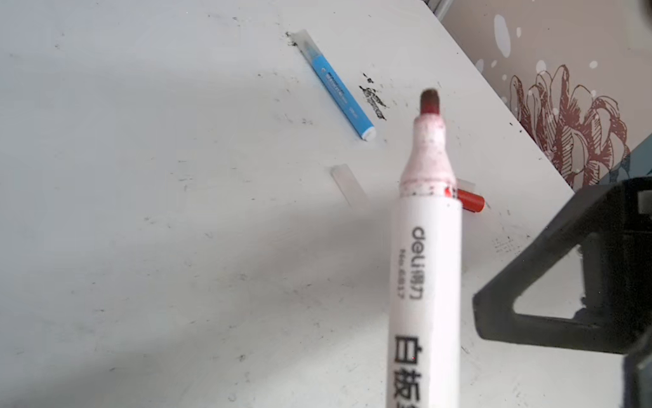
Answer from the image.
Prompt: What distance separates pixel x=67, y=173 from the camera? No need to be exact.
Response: 284 mm.

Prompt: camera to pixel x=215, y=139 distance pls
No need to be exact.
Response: 348 mm.

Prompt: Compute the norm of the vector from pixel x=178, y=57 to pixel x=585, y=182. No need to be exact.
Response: 579 mm.

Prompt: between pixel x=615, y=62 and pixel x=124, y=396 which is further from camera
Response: Pixel x=615, y=62.

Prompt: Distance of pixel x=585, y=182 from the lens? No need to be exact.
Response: 623 mm.

